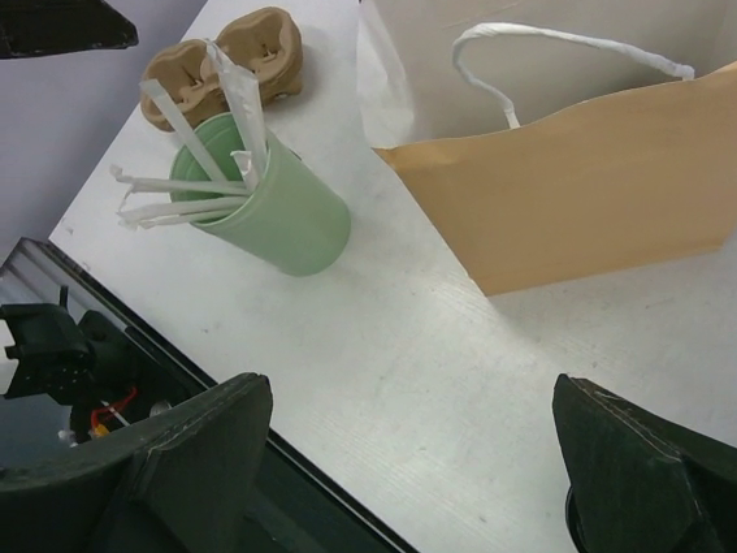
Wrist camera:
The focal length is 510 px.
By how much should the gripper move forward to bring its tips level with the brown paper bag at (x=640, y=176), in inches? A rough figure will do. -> Estimated 6in.
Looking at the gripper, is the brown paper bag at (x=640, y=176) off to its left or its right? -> I'm going with right.
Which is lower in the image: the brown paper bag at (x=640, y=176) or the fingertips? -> The fingertips are lower in the image.
